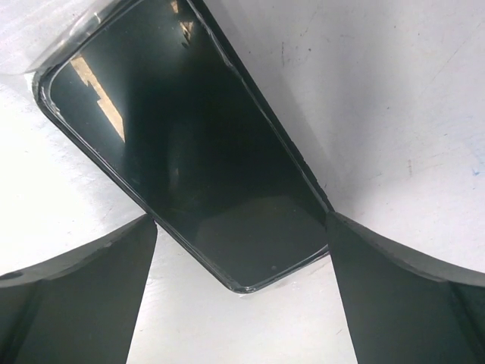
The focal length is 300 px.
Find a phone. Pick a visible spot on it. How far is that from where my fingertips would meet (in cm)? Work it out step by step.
Where the fingertips would meet: at (240, 221), depth ≈ 14.9 cm
Phone: at (155, 96), depth ≈ 11.5 cm
Ahead = object depth − fingertip depth = 11.5 − 14.9 = -3.4 cm
Right of the fingertips ≈ -3.3 cm
Down from the fingertips ≈ -5.2 cm
Total distance = √(ahead² + right² + down²) = √((-3.4)² + (-3.3)² + (-5.2)²) = 7.0 cm
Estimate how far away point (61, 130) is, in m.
0.121
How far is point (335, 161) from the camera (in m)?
0.147
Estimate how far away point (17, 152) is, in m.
0.138
